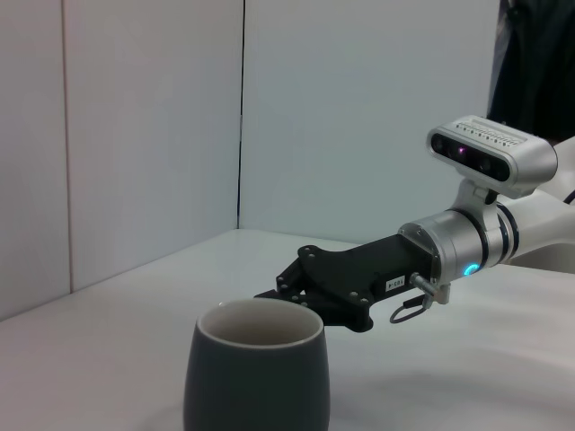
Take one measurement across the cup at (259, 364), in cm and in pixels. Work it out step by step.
Real size ≈ 7.9 cm
Edges: (188, 364), (327, 364)
Apparent size = 327 - 188 = 139 px
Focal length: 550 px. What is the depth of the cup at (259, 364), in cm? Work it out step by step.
Distance = focal length × real size / apparent size = 550 × 7.9 / 139 = 31.3 cm
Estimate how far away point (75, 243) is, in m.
0.62
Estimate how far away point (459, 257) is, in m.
0.42
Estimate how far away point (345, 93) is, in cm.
88.3
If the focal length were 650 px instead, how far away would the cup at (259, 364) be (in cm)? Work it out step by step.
Distance = focal length × real size / apparent size = 650 × 7.9 / 139 = 36.9 cm
